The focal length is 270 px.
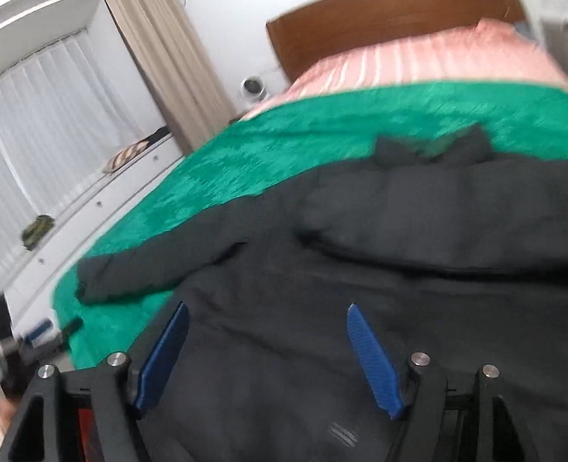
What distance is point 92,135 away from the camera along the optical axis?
5.966 feet

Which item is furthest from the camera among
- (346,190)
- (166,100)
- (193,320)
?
(166,100)

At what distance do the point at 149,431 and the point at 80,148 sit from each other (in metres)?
2.46

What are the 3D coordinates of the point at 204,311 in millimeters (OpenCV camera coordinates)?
(-80, 83, 256)

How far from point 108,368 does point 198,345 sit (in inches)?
6.95

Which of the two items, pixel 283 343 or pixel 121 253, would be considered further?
pixel 121 253

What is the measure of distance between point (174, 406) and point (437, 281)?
244mm

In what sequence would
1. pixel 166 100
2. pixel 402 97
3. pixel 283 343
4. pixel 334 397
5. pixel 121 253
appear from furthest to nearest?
pixel 166 100 → pixel 402 97 → pixel 121 253 → pixel 283 343 → pixel 334 397

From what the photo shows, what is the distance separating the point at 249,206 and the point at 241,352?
9.29 inches

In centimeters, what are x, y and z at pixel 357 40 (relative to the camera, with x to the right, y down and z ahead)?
(48.1, -118.7, 130.9)

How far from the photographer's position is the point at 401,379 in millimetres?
66

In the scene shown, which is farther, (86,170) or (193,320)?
(86,170)

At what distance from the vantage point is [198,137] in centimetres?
201.2

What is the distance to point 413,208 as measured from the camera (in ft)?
0.84

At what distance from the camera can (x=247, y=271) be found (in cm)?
29.4

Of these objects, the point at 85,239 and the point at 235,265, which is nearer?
the point at 235,265

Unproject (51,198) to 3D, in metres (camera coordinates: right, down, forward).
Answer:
(-1.938, -0.281, 1.581)

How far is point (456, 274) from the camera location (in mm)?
184

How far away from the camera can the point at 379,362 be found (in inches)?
3.05

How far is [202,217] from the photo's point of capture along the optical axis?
451mm

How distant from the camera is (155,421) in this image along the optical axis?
173 millimetres

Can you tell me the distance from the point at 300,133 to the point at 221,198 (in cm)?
31.2

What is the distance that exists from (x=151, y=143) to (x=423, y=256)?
2.14 m
